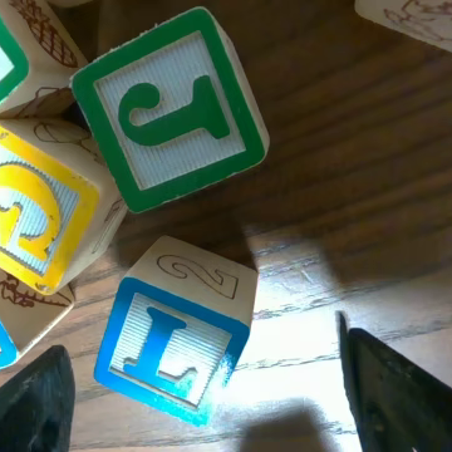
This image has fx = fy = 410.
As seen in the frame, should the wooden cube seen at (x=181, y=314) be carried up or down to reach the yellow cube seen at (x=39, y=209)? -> Up
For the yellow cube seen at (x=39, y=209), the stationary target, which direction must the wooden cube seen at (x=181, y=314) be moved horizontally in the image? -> Left
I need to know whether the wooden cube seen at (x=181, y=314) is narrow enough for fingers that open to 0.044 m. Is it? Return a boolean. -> True
